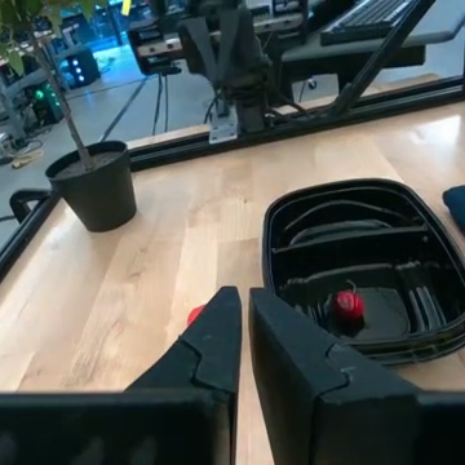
### How much approach distance remains between the fingertips and the red ball at column 348, row 299? Use inches. Return JSON.
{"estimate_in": 8.4}

### what sideways move puts the gripper in line with the red ball at column 348, row 299? Use inches. Return JSON. Use signs: + is right.
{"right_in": 4.2}

